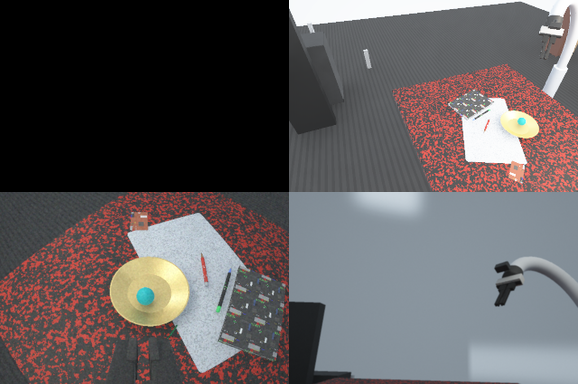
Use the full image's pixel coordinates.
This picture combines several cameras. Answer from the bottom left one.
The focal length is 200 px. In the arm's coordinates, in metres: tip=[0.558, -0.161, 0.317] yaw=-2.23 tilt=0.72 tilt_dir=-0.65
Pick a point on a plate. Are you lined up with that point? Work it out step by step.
Plate: pixel (155, 278)
Where the gripper would land if lowered straight down: (144, 378)
Gap right in the picture ≈ 0.030 m
Gap up in the picture ≈ 0.234 m
Picture right, in the arm's axes = (cos(yaw), sin(yaw)) = (cos(-2.23), sin(-2.23)) = (-0.612, -0.790)
Picture up, in the arm's axes = (-sin(yaw), cos(yaw)) = (0.790, -0.612)
Move = gap right × picture right + gap up × picture up = 0.030 × (-0.612, -0.790) + 0.234 × (0.790, -0.612) = (0.167, -0.167) m
Goal = tip + move = (0.558, -0.161) + (0.167, -0.167) = (0.725, -0.328) m
Length of the move = √(0.167² + (-0.167)²) = 0.236 m
Lined up (within 0.02 m)? 0.236 ≥ 0.02, so no
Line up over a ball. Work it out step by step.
Ball: pixel (145, 296)
Where the gripper would land if lowered straight down: (144, 378)
Gap right in the picture ≈ 0.005 m
Gap up in the picture ≈ 0.167 m
Picture right, in the arm's axes = (cos(yaw), sin(yaw)) = (cos(-2.23), sin(-2.23)) = (-0.612, -0.790)
Picture up, in the arm's axes = (-sin(yaw), cos(yaw)) = (0.790, -0.612)
Move = gap right × picture right + gap up × picture up = 0.005 × (-0.612, -0.790) + 0.167 × (0.790, -0.612) = (0.129, -0.106) m
Goal = tip + move = (0.558, -0.161) + (0.129, -0.106) = (0.687, -0.267) m
Length of the move = √(0.129² + (-0.106)²) = 0.167 m
Lined up before the move (within 0.02 m)? 0.167 ≥ 0.02, so no
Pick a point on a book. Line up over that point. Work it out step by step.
Book: pixel (254, 315)
Where the gripper would land if lowered straight down: (144, 378)
Gap right in the picture ≈ 0.263 m
Gap up in the picture ≈ 0.120 m
Picture right, in the arm's axes = (cos(yaw), sin(yaw)) = (cos(-2.23), sin(-2.23)) = (-0.612, -0.790)
Picture up, in the arm's axes = (-sin(yaw), cos(yaw)) = (0.790, -0.612)
Move = gap right × picture right + gap up × picture up = 0.263 × (-0.612, -0.790) + 0.120 × (0.790, -0.612) = (-0.066, -0.281) m
Goal = tip + move = (0.558, -0.161) + (-0.066, -0.281) = (0.492, -0.442) m
Length of the move = √((-0.066)² + (-0.281)²) = 0.289 m
Lined up before the move (within 0.02 m)? 0.289 ≥ 0.02, so no
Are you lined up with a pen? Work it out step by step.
Pen: pixel (224, 292)
Where the gripper would land if lowered straight down: (144, 378)
Gap right in the picture ≈ 0.195 m
Gap up in the picture ≈ 0.186 m
Picture right, in the arm's axes = (cos(yaw), sin(yaw)) = (cos(-2.23), sin(-2.23)) = (-0.612, -0.790)
Picture up, in the arm's axes = (-sin(yaw), cos(yaw)) = (0.790, -0.612)
Move = gap right × picture right + gap up × picture up = 0.195 × (-0.612, -0.790) + 0.186 × (0.790, -0.612) = (0.028, -0.268) m
Goal = tip + move = (0.558, -0.161) + (0.028, -0.268) = (0.586, -0.429) m
Length of the move = √(0.028² + (-0.268)²) = 0.269 m
Lined up (within 0.02 m)? 0.269 ≥ 0.02, so no
